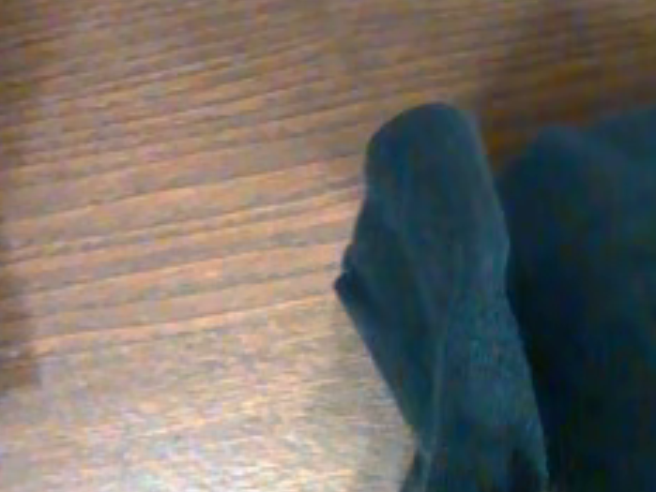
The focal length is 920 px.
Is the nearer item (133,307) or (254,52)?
(254,52)

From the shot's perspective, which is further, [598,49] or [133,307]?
[133,307]

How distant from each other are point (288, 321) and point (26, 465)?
78 millimetres

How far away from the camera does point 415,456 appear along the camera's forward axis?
23.1 cm

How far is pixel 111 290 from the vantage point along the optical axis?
0.773ft

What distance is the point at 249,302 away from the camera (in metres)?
0.230

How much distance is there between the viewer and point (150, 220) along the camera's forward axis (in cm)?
22.9

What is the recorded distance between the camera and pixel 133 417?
243 mm

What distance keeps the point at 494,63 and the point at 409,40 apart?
0.020 m

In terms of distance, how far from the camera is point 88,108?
0.737ft

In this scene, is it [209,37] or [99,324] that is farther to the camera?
[99,324]

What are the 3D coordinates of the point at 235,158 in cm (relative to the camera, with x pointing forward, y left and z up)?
(22.1, 2.0, 2.0)

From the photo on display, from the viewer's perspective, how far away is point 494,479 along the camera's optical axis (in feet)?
0.339

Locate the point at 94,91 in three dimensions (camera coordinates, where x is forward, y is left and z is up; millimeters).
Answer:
(223, 51, 35)

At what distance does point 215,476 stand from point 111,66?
4.07 inches

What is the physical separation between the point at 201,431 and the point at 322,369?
35mm

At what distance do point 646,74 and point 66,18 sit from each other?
13.1 cm

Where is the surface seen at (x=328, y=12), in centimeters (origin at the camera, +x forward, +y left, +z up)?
(20.8, -0.1, 5.2)

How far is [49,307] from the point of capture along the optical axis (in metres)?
0.240

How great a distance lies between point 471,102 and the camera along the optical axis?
0.677ft
